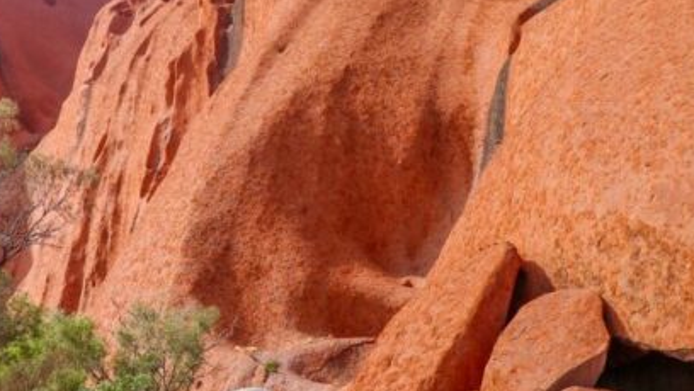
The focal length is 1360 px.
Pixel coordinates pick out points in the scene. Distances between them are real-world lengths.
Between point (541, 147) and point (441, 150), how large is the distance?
8623 millimetres

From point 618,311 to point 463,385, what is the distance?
11.4ft

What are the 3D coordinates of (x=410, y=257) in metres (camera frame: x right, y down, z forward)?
(1.82, 1.78, 39.12)

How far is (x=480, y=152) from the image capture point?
38.7 m

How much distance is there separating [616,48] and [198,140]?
15.3 metres

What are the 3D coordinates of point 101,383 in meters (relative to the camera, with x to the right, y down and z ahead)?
(-4.39, 3.36, 24.16)

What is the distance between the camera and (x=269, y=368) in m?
32.6

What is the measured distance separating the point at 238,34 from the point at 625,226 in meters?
22.8

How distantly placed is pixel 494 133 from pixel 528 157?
6.86 m

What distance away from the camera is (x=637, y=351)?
90.4 feet

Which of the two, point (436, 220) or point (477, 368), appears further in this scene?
point (436, 220)

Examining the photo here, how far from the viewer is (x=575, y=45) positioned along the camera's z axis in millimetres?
34976

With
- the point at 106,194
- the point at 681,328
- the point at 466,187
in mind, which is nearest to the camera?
the point at 681,328

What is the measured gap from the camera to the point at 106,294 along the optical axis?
40.5 m

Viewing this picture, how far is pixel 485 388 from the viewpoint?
27.2 metres

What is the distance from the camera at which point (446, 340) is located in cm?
2856

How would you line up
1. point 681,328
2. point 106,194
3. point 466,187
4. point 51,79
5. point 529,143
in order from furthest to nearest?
point 51,79
point 106,194
point 466,187
point 529,143
point 681,328

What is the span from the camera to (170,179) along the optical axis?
4160cm

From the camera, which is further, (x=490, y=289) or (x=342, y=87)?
(x=342, y=87)

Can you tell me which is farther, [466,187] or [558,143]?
[466,187]

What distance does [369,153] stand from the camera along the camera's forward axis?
39.5m

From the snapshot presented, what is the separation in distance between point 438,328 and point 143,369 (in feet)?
22.1

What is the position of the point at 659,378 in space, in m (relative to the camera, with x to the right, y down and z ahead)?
(6.39, 3.74, 28.19)
